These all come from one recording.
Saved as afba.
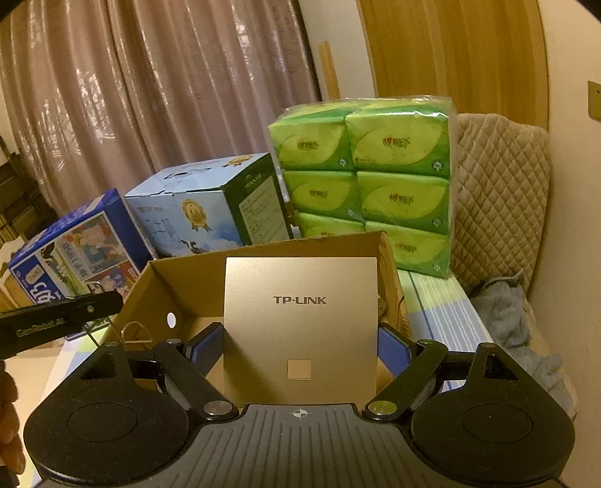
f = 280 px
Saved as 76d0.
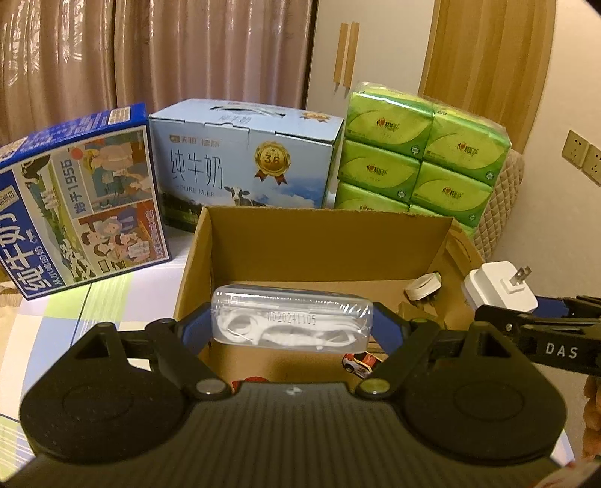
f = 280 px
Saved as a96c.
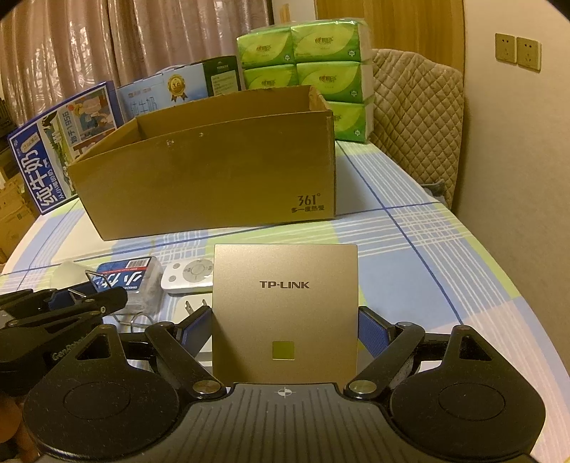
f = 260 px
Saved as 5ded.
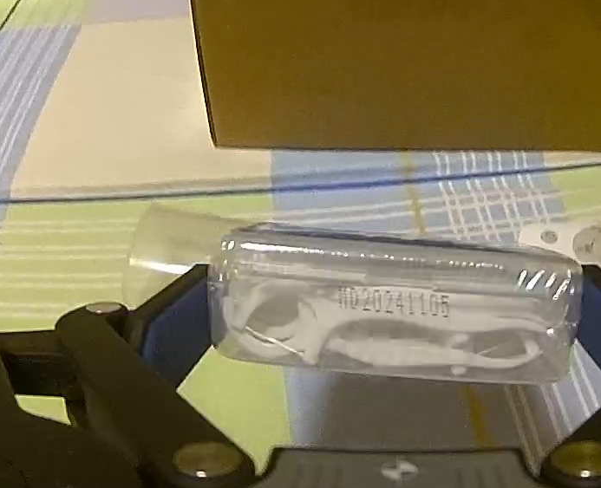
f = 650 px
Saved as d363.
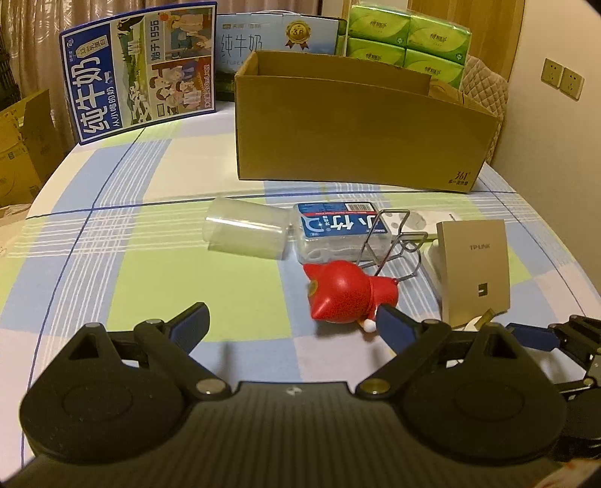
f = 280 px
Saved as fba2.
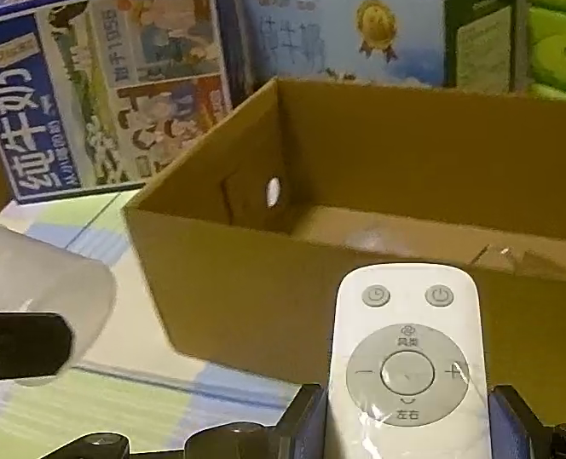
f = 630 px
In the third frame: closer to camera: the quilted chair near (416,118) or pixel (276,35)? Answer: pixel (276,35)
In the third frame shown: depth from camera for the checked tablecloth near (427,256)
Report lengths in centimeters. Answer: 24.3
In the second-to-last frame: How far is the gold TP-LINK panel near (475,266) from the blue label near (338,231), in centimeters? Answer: 12.5
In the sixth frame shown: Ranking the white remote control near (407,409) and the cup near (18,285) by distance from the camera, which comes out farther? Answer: cup
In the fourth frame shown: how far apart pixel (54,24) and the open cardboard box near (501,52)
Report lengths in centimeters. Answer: 32.3
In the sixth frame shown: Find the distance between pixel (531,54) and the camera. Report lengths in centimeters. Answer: 56.9
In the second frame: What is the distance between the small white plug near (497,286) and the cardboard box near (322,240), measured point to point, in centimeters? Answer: 21.5
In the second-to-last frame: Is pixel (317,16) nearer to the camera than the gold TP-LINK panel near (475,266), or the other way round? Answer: gold TP-LINK panel near (475,266)
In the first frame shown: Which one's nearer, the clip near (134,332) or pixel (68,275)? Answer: clip near (134,332)
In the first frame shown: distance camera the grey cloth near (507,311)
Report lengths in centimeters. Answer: 53.8
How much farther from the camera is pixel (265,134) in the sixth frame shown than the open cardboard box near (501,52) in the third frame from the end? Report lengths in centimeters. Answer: 24.9
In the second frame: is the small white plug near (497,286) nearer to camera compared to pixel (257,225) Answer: yes
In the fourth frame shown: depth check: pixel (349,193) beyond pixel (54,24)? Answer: no
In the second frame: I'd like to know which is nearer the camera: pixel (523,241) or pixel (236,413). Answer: pixel (236,413)
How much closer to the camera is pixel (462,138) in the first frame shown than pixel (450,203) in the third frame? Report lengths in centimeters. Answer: 31.9
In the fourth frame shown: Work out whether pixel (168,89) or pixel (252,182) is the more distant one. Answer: pixel (168,89)
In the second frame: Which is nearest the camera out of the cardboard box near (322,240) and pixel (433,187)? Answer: cardboard box near (322,240)
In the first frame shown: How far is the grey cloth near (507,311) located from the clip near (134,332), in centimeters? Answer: 75.5
